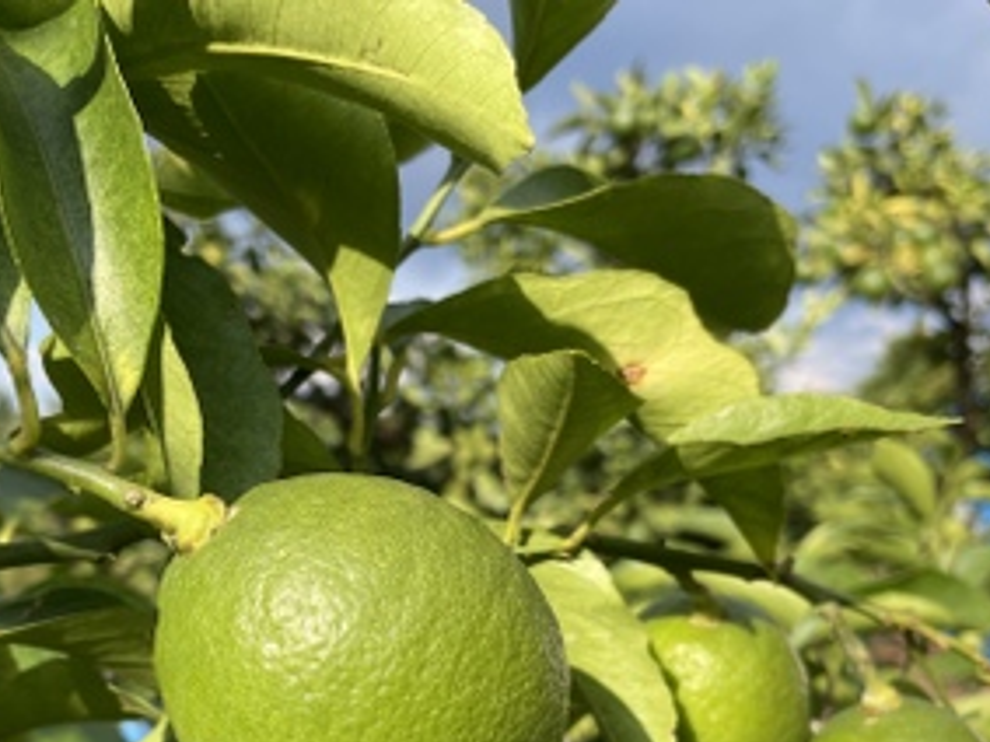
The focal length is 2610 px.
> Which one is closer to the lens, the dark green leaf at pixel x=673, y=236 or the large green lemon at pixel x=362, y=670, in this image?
large green lemon
